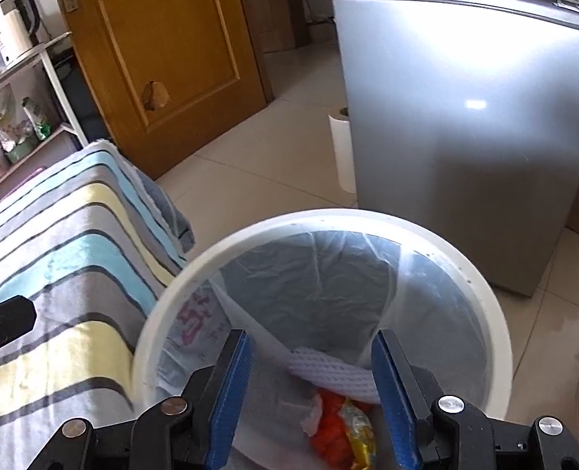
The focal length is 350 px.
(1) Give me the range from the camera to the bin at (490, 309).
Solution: 7.2 in
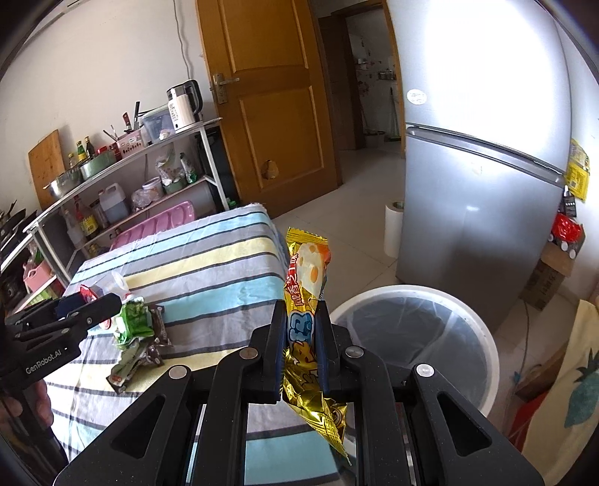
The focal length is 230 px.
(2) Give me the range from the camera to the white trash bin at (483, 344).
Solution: 8.0 in
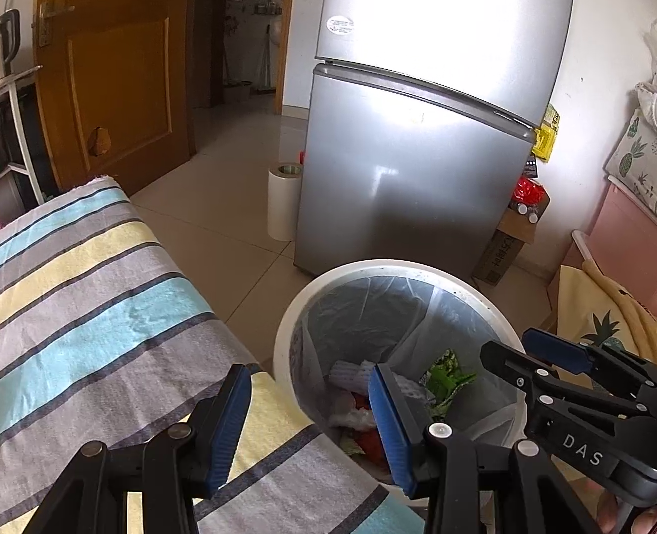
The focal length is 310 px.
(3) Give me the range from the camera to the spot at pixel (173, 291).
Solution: 8.1 in
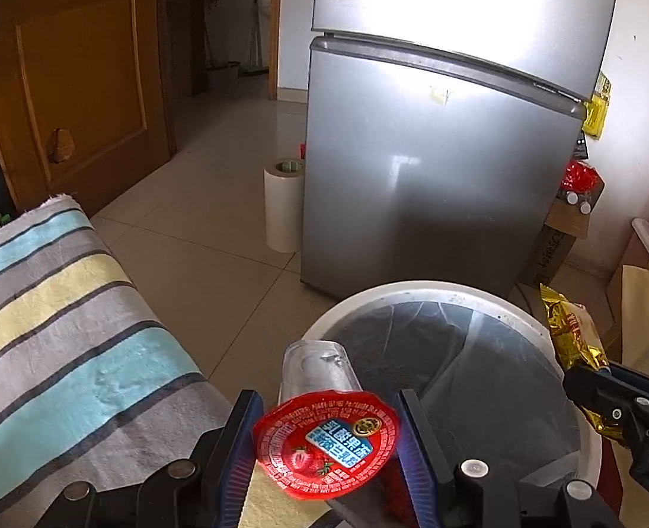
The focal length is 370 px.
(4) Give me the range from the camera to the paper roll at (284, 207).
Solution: 38.1 in
